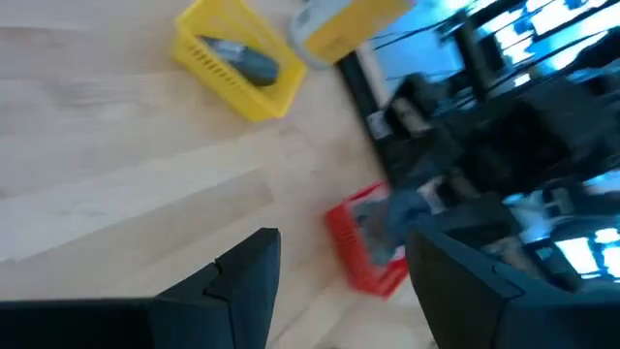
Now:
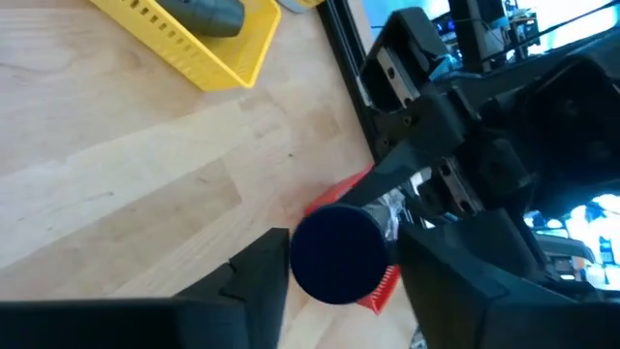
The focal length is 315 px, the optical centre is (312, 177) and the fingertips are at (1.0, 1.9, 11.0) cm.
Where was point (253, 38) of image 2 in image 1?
[284, 85]
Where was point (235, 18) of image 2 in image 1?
[272, 73]
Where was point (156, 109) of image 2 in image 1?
[216, 133]
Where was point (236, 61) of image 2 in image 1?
[272, 101]
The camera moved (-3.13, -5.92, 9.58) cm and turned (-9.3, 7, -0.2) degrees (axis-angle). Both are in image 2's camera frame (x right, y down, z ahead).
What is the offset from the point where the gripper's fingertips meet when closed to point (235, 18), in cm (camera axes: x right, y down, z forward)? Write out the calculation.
Match in image 1: (272, 73)
Lens distortion: small
With the camera's turn undone = (272, 73) rotated by (9.3, -7, 0.2) degrees = (228, 9)
Disparity in y = 9 - 18 = -9 px, too small to triangulate
Estimated depth: about 28.0 cm
Right of the camera: about -6.9 cm
Down from the camera: about -14.3 cm
Offset = (right, down, depth) - fingertips = (-6.9, -14.3, 28.0) - (1.0, 1.9, 11.0) = (-7.9, -16.2, 17.0) cm
Is that point where the fingertips would close? no
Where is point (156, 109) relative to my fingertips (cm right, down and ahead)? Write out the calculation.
Match in image 1: (216, 133)
Lens distortion: small
With the camera's turn undone = (216, 133) rotated by (9.3, -7, 0.2) degrees = (168, 75)
Disparity in y = 75 - 109 = -34 px
Pixels from centre = 75 - 177 = -102 px
Depth = (focal length * move down - pixels from centre * move ahead) / disparity = (315 * (-5.92) - (-102) * 9.58) / (-34) = (-1864.8 - (-977.16)) / (-34) = -887.64 / (-34) = 26.1 cm
Right of the camera: about -13.1 cm
Down from the camera: about -5.7 cm
Offset = (right, down, depth) - fingertips = (-13.1, -5.7, 26.1) - (1.0, 1.9, 11.0) = (-14.1, -7.6, 15.1) cm
Is that point where the fingertips would close? no
